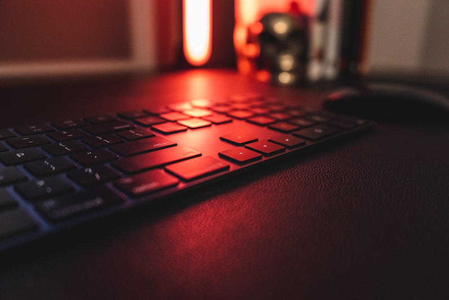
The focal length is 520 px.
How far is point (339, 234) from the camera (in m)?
0.205
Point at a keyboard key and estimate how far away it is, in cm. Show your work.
Position in the image: (155, 159)
Edges: (114, 166), (199, 152)
Span in the image = sqrt((199 - 114)^2 + (166 - 152)^2) = 86 px
True span ≈ 4.0 cm
Distance = focal length * true span / span in the image = 520 * 4.0 / 86 = 24.2 cm
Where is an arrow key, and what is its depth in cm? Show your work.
Position in the image: (240, 155)
Edges: (218, 153), (261, 157)
Span in the image = sqrt((261 - 218)^2 + (157 - 153)^2) = 43 px
True span ≈ 2.1 cm
Distance = focal length * true span / span in the image = 520 * 2.1 / 43 = 25.4 cm
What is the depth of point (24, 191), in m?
0.202
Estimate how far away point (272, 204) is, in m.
0.224
